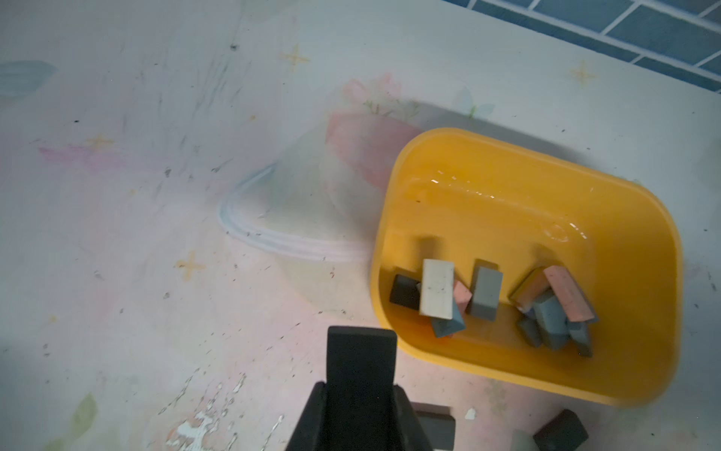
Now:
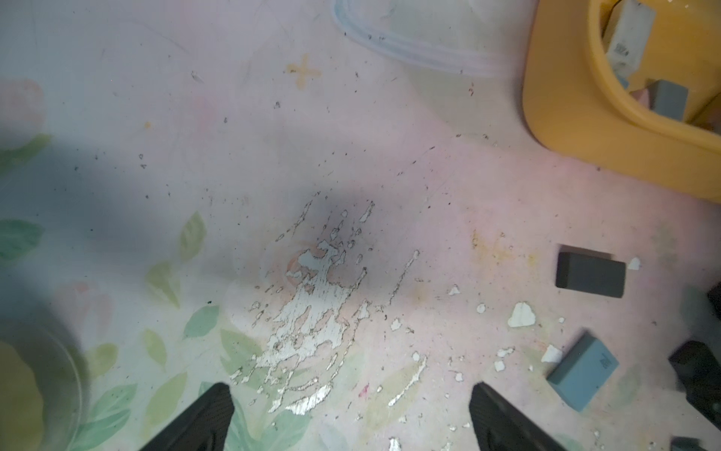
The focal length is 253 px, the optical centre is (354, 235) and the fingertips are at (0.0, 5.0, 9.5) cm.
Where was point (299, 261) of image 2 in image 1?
[178, 431]
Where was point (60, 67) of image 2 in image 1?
out of view
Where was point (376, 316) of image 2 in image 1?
out of view
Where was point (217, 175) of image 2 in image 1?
[110, 359]
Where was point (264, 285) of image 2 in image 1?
out of view
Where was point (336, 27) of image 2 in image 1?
[220, 228]
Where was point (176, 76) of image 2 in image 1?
[81, 275]
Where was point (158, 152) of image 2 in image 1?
[60, 341]
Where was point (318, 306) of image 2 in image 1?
out of view
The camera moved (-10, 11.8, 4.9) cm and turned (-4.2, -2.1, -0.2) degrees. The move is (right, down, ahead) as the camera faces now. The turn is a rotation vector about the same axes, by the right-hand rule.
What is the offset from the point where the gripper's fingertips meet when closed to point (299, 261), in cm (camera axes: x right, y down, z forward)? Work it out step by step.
Match in image 1: (178, 431)
Lens distortion: small, but non-square pixels can throw off triangulation
Estimated depth ≈ 17.4 cm
Right of the camera = (x - centre x) · depth / focal length = (299 - 354) · 17.4 / 253 = -3.8 cm
Down from the camera = (y - centre y) · depth / focal length = (261 - 235) · 17.4 / 253 = 1.8 cm
Offset = (right, down, depth) - fingertips = (-3.8, 1.8, 17.4) - (0.0, 5.0, 9.5) = (-3.8, -3.2, 7.9) cm
Between the fingers? no
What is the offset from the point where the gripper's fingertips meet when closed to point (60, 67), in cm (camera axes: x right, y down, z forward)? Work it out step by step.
Match in image 1: out of view, so can't triangulate
Estimated depth ≈ 17.0 cm
Right of the camera ≈ -19.8 cm
Down from the camera ≈ -10.7 cm
Offset = (right, down, depth) - fingertips = (-19.8, -10.7, 17.0) - (0.0, 5.0, 9.5) = (-19.8, -15.7, 7.5) cm
Between the fingers? no
